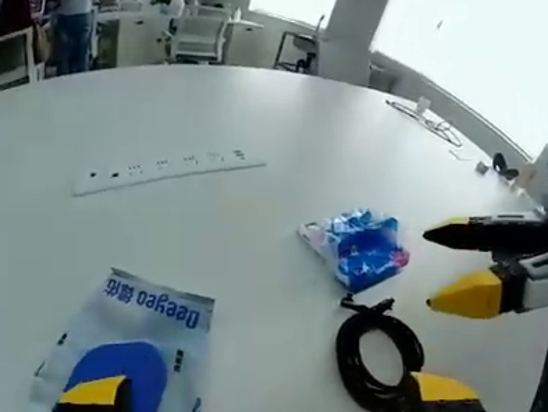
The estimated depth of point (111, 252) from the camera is 26.3 cm.
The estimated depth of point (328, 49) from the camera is 130.2 cm.
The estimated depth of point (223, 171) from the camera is 42.2 cm.
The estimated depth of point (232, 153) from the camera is 46.8 cm.
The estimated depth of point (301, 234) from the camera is 36.1 cm.
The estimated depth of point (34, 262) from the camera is 22.2 cm.
